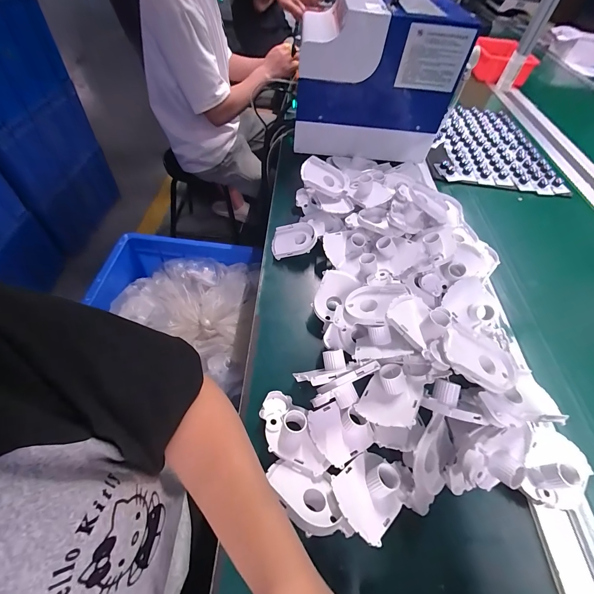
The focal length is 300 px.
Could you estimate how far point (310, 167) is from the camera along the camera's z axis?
1.813ft

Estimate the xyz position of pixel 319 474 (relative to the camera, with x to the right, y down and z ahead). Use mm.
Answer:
(24, 196, 330)

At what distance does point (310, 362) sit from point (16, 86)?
4.053 ft

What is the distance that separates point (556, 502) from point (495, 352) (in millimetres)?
177

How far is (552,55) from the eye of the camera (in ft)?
4.391

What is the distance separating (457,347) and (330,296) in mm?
191

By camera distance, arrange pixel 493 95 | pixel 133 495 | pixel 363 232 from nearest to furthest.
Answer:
pixel 133 495
pixel 363 232
pixel 493 95

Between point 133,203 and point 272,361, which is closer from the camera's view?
point 272,361

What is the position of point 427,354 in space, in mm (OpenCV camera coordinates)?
(147, 65, 338)

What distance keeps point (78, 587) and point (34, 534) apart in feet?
0.185

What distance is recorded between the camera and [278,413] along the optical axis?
0.375 m

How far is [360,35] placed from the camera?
20.70 inches

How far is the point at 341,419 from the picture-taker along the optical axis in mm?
372

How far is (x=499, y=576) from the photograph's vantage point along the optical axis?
30.9 cm

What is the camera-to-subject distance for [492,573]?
12.23 inches

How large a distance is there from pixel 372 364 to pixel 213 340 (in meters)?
0.374

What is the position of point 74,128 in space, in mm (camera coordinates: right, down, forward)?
(-805, -609, 1083)

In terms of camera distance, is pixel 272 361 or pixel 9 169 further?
pixel 9 169

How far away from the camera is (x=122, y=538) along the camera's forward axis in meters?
0.210

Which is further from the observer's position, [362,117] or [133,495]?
[362,117]

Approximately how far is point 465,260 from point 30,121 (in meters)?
1.317

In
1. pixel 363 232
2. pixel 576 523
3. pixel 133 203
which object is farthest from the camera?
pixel 133 203

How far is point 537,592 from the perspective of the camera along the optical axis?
0.301 m
